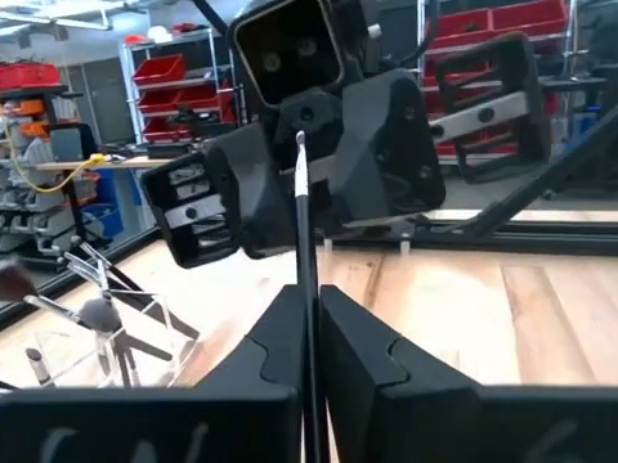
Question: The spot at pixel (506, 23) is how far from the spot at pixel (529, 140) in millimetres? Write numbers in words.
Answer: Three thousand nine hundred thirty-six millimetres

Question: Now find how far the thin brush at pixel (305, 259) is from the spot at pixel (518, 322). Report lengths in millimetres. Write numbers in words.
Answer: Three hundred fifty-seven millimetres

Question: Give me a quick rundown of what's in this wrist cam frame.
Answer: A thin dark stick with a pale tip stands upright between the black gripper fingers at the bottom, above a light wooden tabletop. Another black robot arm with a gripper is facing the camera, and a wire holder with several brush-like tools sits on the left. Shelves with red bins are in the background.

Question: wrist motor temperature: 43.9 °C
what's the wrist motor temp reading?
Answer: The wrist motor temperature is 43.9 °C.

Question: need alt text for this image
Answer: A robot gripper holds a thin dark stick with a pale tip over a wooden table, with a second black robot arm facing it.

